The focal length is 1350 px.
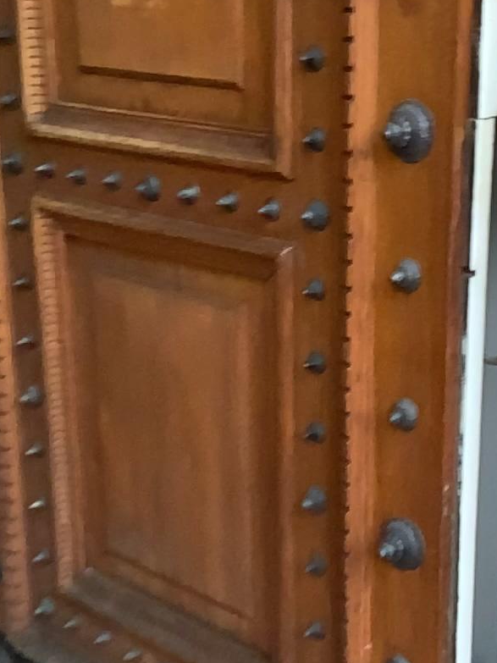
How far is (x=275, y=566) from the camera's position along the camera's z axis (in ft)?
6.88

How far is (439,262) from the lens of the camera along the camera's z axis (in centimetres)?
170

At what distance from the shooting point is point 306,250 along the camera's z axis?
1.90 metres

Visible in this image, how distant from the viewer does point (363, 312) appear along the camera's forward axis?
5.97 ft

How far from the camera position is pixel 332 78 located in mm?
1821

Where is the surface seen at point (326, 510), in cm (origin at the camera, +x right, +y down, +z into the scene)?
(11, 26, 197)

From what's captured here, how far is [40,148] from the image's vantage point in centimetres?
231

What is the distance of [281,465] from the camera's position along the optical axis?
2037 mm

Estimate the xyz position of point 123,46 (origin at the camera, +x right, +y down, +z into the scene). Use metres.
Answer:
(-0.19, -0.44, 2.14)

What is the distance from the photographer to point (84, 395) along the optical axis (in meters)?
2.40

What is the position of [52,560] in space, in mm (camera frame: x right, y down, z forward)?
(-363, 427, 2522)

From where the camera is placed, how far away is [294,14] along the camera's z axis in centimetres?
186
